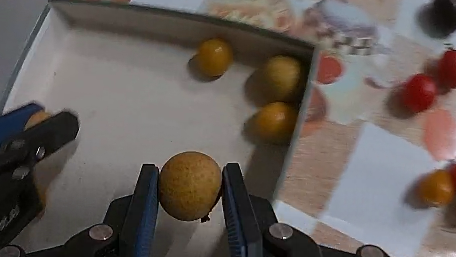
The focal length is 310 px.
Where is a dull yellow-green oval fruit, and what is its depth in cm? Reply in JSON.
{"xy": [189, 187], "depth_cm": 10.8}
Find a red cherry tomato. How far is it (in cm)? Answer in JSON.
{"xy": [419, 92], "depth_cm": 13.5}
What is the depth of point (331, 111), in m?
0.167
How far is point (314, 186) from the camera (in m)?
0.159
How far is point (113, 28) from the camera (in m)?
0.234
